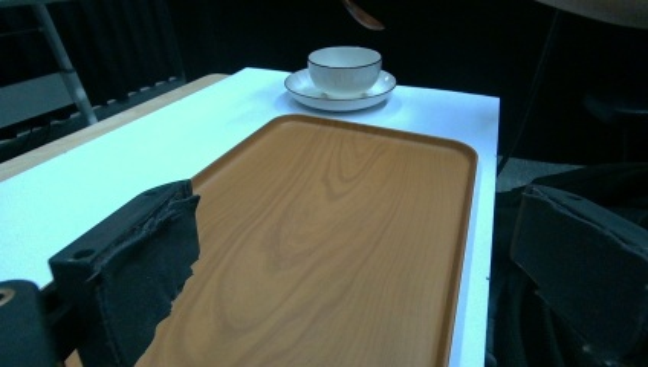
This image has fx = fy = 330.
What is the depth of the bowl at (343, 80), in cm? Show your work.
Physical span: about 10.8 cm
Edge pixels: (309, 71), (379, 71)
Span in pixels = 379 - 309 = 70 px
Distance = focal length * physical span / span in pixels = 330 * 10.8 / 70 = 50.9 cm
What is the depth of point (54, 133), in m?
1.93
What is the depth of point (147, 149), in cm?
42.7
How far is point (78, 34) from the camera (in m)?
2.00
